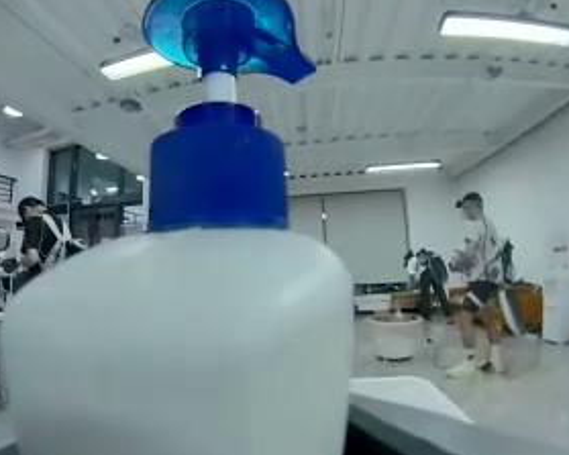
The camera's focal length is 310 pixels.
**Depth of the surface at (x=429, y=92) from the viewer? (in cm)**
330.7 cm

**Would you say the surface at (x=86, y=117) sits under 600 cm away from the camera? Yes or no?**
yes

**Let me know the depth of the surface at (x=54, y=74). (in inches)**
86.0 in

